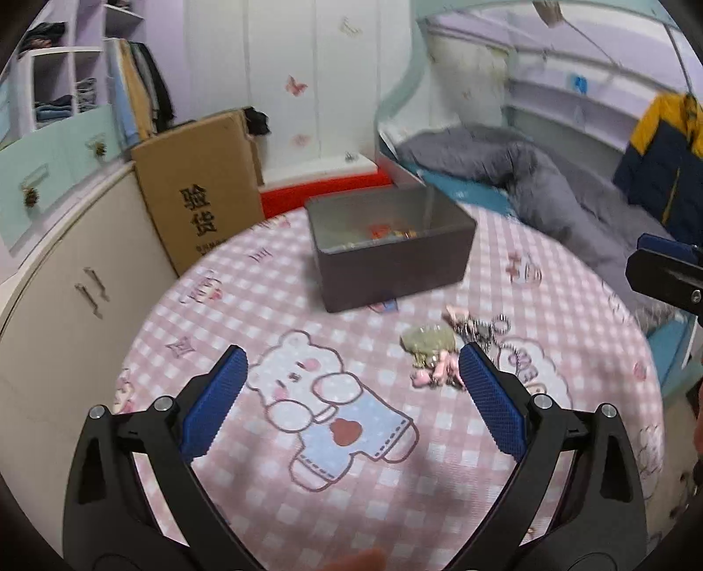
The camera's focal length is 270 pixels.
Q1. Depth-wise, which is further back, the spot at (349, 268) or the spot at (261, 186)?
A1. spot at (261, 186)

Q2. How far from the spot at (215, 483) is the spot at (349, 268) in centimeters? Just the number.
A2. 19.1

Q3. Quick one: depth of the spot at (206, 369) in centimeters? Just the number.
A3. 19.3

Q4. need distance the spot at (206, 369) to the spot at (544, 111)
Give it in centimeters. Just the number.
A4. 224.7

